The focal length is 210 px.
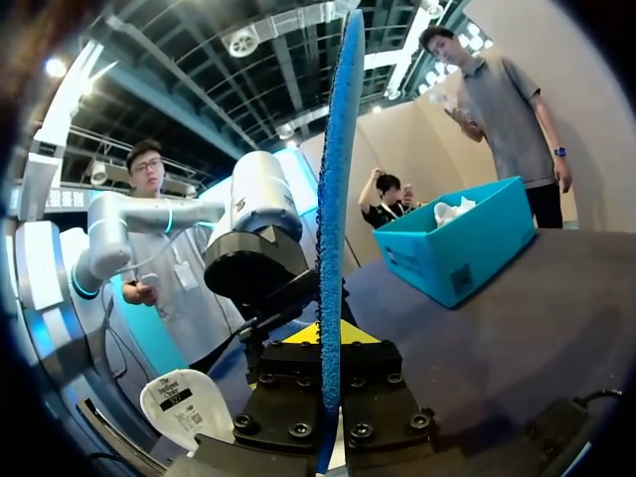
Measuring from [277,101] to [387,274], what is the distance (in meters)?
5.228

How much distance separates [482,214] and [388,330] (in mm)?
270

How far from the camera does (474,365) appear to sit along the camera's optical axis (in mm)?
173

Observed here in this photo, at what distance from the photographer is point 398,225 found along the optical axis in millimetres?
653

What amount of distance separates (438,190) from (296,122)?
163.76 inches

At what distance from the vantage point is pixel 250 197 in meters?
0.240

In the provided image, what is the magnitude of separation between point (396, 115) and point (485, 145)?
3.208 ft

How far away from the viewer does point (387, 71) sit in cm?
375.2

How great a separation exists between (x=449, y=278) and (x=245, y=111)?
5395mm

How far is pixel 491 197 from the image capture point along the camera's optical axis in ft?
0.958

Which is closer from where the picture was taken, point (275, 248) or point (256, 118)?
point (275, 248)

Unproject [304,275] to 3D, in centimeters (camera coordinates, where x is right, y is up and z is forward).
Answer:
(-2.5, -2.8, 18.5)

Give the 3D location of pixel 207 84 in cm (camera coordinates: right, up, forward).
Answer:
(-242.2, 309.5, 261.8)

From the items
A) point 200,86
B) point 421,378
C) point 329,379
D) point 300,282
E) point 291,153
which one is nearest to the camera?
point 329,379

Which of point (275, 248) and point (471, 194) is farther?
point (471, 194)

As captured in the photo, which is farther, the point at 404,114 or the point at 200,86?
the point at 200,86

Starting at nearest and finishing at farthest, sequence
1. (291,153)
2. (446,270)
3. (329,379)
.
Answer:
(329,379) → (446,270) → (291,153)

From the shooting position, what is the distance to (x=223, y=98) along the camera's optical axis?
3263 millimetres

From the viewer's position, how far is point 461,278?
300 millimetres

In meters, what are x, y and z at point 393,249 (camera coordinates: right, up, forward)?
(0.152, -0.014, 0.507)

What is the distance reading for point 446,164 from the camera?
186.8 centimetres

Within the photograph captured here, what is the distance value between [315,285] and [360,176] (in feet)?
6.178

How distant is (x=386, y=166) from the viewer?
6.217ft
